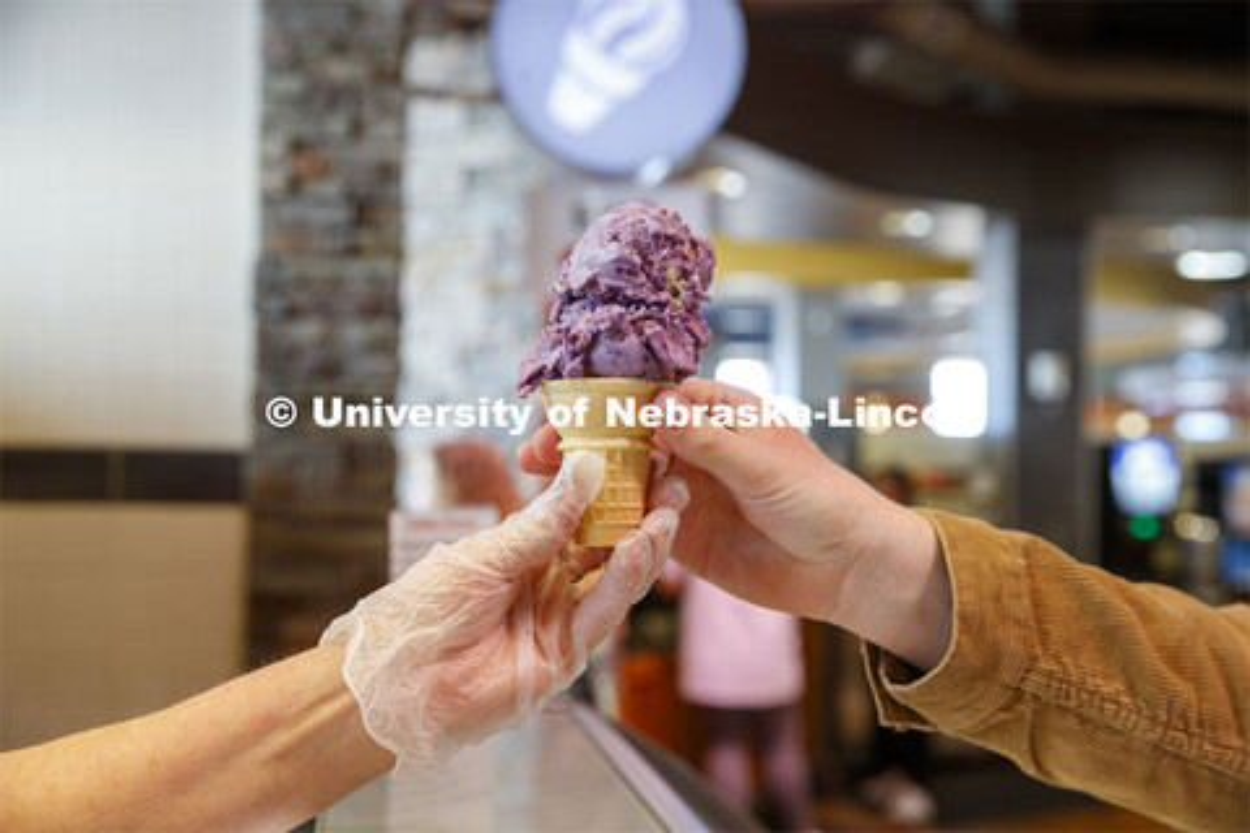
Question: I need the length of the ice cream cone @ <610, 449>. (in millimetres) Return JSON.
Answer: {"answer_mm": 69}

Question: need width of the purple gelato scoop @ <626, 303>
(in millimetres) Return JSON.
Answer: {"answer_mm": 73}

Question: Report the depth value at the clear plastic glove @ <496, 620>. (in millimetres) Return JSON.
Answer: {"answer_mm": 684}

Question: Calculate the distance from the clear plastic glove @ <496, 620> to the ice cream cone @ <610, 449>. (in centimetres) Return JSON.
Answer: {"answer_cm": 8.8}

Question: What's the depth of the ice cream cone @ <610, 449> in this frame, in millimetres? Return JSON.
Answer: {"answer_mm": 694}

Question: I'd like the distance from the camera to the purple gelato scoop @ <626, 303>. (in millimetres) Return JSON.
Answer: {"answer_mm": 703}

